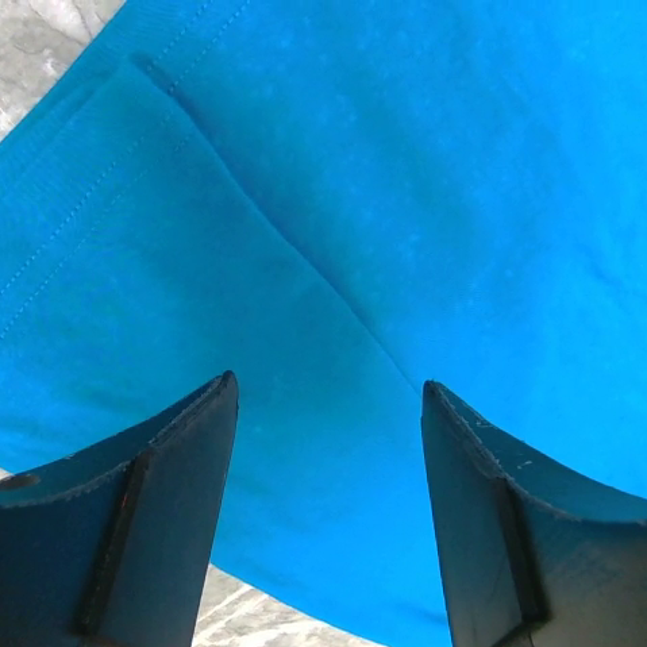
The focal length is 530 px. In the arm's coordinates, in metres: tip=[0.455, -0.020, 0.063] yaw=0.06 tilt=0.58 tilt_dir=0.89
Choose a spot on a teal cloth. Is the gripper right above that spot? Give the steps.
Teal cloth: pixel (343, 203)
Spot straight below the gripper: (280, 322)
Error right in the image ≈ 0.022 m
Error up in the image ≈ 0.041 m
Image right, in the arm's axes = (cos(yaw), sin(yaw)) = (cos(0.06), sin(0.06)) = (0.998, 0.060)
Image up, in the arm's axes = (-sin(yaw), cos(yaw)) = (-0.060, 0.998)
Move = error right * image right + error up * image up = 0.022 * (0.998, 0.060) + 0.041 * (-0.060, 0.998) = (0.019, 0.042) m
Target = tip + move = (0.455, -0.020) + (0.019, 0.042) = (0.474, 0.022) m
Distance to move = sqrt(0.019^2 + 0.042^2) = 0.046 m
Lined up (within 0.02 m)? 0.046 >= 0.02, so no
